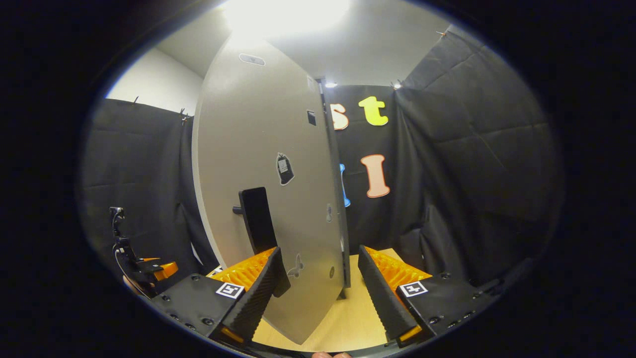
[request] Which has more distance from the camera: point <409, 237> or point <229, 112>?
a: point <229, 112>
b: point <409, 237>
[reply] b
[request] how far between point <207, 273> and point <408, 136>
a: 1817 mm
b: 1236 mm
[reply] a
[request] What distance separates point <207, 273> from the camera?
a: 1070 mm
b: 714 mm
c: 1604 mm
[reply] b
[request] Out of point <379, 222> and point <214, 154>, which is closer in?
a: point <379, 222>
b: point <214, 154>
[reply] b
